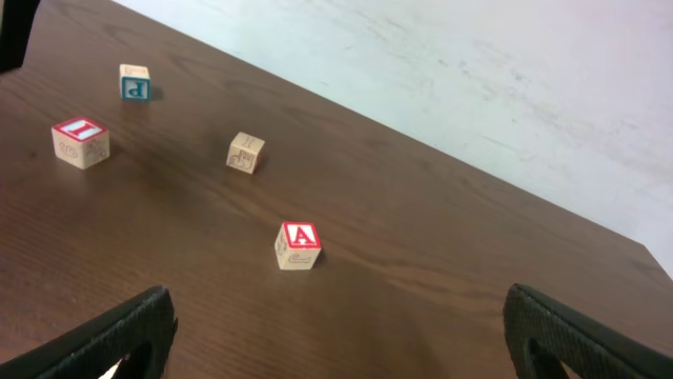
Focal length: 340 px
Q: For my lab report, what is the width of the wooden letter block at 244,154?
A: 1.3 inches
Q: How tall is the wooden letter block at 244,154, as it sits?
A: 1.2 inches
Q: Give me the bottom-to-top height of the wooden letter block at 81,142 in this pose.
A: 1.2 inches
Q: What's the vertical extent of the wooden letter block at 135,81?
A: 1.2 inches
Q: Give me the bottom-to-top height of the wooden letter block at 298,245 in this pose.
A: 1.2 inches
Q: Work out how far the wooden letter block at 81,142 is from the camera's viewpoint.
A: 11.1 inches
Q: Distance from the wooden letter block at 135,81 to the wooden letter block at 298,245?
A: 11.1 inches
